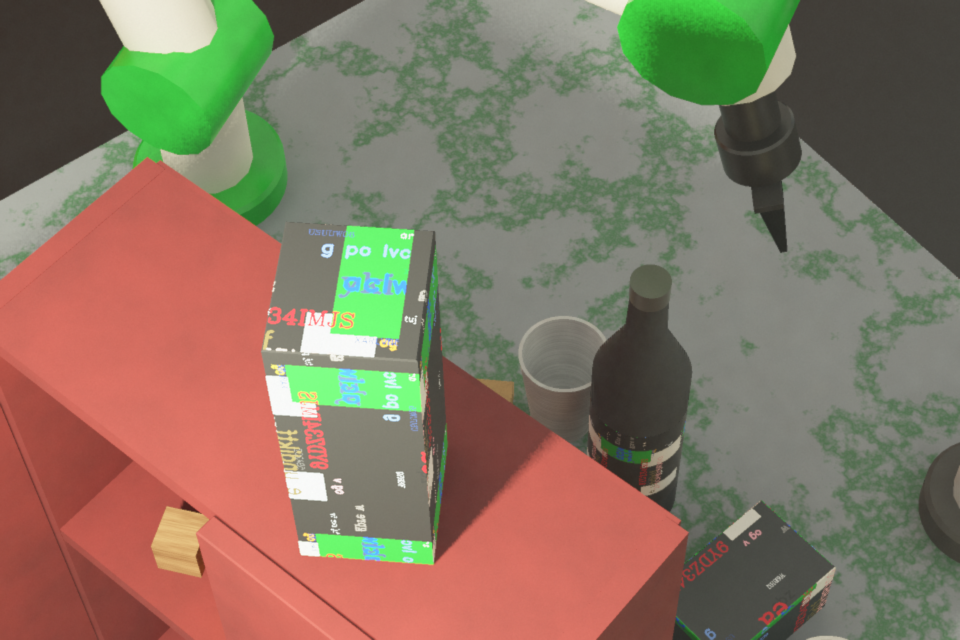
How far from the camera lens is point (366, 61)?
1.887 metres

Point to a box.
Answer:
[359,389]

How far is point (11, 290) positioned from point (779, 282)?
32.15 inches

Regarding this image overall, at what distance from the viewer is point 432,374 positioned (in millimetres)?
930

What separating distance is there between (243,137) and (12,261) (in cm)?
24.3

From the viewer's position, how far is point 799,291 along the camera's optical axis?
5.644ft

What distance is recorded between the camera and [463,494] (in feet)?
3.398

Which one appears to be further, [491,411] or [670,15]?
[670,15]

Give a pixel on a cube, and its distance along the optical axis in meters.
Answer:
[179, 542], 1.260 meters

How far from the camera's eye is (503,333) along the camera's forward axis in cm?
169.9

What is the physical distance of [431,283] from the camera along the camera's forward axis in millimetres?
892

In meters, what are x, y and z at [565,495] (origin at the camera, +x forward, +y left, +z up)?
(1.034, -0.046, -0.095)

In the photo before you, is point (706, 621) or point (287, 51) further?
point (287, 51)

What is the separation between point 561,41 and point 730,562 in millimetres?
630

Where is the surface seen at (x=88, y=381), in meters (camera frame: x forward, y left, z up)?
(1.081, 0.221, -0.035)

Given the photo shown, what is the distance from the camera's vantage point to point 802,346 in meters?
1.686

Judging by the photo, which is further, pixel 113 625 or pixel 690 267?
pixel 690 267

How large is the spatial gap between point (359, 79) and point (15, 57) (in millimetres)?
1032

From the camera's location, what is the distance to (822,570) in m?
1.485
